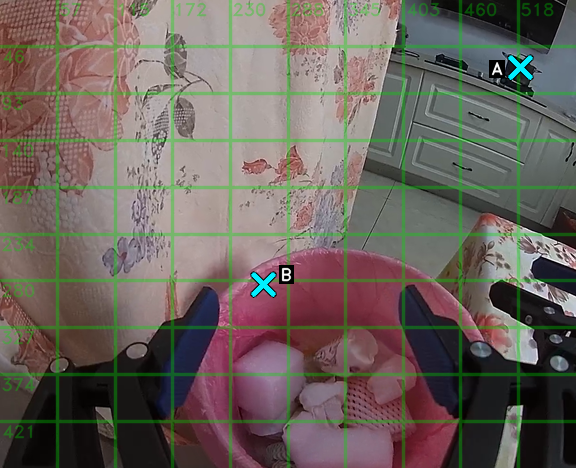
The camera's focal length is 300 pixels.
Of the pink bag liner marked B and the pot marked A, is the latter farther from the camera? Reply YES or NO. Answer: YES
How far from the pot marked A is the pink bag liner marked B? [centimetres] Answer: 194.1 centimetres
